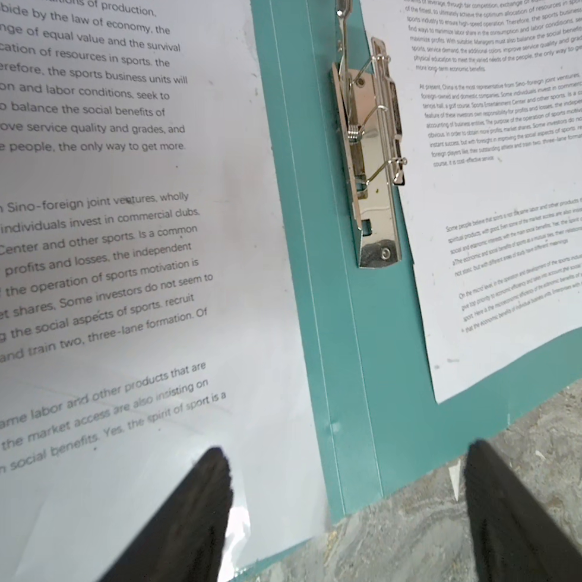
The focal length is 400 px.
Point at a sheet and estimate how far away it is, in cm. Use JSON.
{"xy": [43, 326], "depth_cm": 13.4}
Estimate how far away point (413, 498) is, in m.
0.213
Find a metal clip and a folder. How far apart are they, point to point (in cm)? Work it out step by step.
Metal clip: pixel (364, 91), depth ≈ 20.3 cm
Folder: pixel (391, 436), depth ≈ 20.5 cm
Gap across the image ≈ 16.5 cm
Depth gap = 20.5 − 20.3 = 0.2 cm
Distance = √(gap across the image² + depth gap²) = √(16.5² + 0.2²) = 16.5 cm
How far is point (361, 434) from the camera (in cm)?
19.6
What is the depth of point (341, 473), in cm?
18.9
